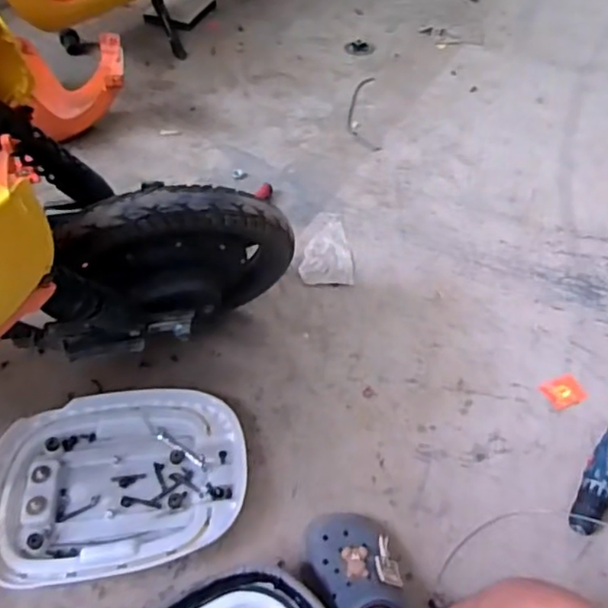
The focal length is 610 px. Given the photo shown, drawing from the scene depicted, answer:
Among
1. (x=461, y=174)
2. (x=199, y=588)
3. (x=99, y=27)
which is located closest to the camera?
(x=199, y=588)

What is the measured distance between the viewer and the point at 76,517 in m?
0.853

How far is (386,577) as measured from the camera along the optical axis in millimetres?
757

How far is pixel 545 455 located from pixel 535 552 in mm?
148

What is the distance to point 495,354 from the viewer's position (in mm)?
1035

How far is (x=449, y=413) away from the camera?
97.0cm

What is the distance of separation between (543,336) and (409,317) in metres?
0.238

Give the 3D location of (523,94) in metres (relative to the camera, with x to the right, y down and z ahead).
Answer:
(0.580, -0.551, 1.547)

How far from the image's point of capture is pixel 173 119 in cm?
147.3

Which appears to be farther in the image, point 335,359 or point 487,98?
point 487,98

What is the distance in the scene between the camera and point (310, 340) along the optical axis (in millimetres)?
1067

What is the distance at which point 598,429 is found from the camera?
0.939m

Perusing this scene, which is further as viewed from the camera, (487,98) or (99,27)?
(99,27)

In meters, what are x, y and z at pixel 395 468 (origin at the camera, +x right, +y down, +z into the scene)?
(0.139, 0.246, 0.912)

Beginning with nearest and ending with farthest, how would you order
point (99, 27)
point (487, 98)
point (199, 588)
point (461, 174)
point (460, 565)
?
point (199, 588)
point (460, 565)
point (461, 174)
point (487, 98)
point (99, 27)

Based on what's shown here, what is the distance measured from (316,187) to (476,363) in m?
0.540

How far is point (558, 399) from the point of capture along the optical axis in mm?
974

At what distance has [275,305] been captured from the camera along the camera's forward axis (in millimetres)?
1109

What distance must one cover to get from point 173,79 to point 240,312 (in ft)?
2.615

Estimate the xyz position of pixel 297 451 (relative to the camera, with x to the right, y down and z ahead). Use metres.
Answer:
(-0.007, 0.221, 0.928)

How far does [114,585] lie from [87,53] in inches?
54.98

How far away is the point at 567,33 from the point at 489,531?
155.2 centimetres

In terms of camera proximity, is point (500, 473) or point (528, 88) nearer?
point (500, 473)
